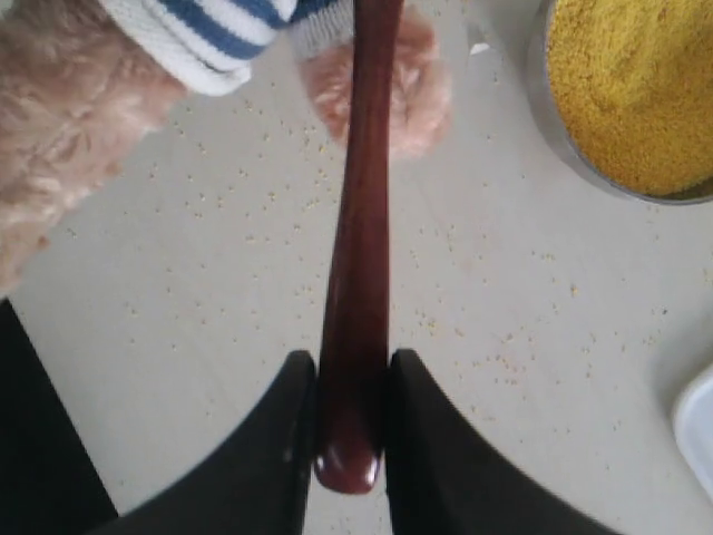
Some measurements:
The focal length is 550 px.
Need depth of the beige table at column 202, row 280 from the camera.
Approximately 317 millimetres.
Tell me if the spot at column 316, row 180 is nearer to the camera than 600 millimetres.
yes
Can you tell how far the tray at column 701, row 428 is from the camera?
351 millimetres from the camera.
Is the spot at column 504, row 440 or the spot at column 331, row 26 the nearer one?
It's the spot at column 331, row 26.
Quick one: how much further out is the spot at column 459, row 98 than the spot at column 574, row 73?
Just about 47 millimetres.
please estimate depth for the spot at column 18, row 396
Around 313 millimetres.
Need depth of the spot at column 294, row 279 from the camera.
That's 322 millimetres.
